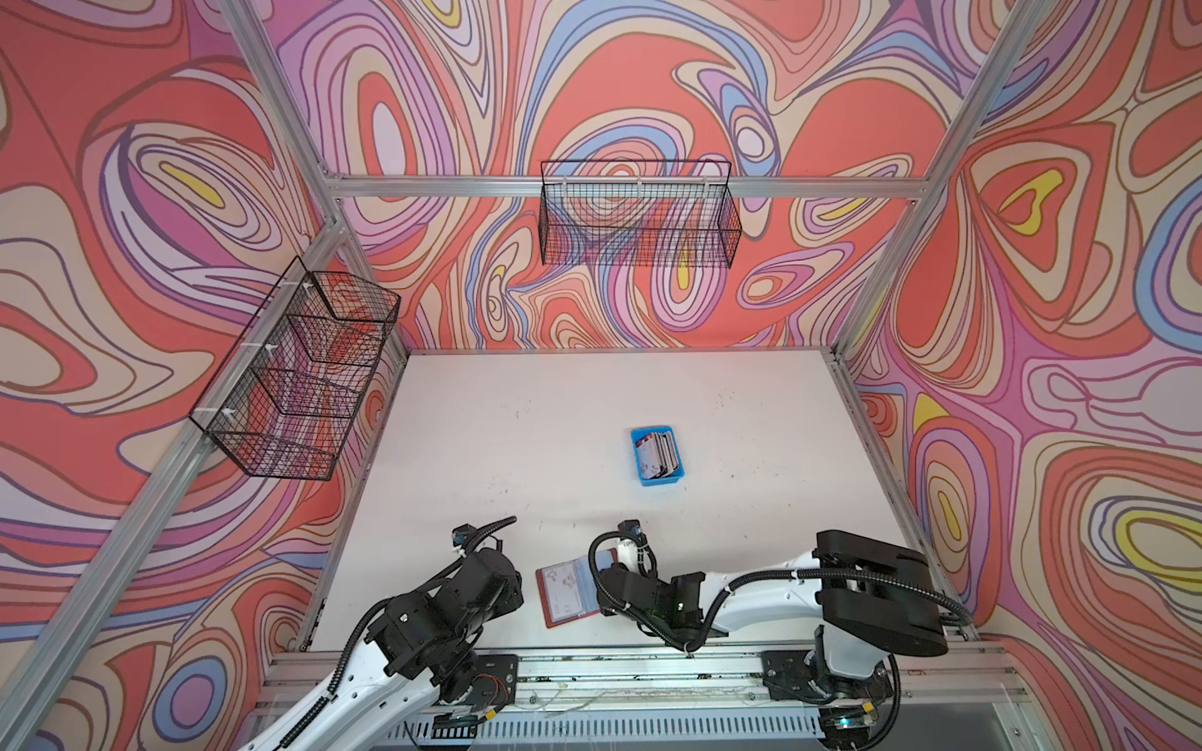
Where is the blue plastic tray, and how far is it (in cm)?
(658, 455), 98.4 cm
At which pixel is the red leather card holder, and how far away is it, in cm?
(568, 592), 82.7 cm
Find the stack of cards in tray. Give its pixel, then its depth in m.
(658, 458), 0.976 m
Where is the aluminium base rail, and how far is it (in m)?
(628, 699), 0.736 m
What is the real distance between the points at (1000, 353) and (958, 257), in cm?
21.9
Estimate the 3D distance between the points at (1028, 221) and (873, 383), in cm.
48.6
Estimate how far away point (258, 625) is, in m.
0.74
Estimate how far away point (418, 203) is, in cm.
96.8
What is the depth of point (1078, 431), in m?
0.65
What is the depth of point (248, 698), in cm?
70.8
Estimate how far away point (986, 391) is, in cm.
79.9
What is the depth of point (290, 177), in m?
0.84
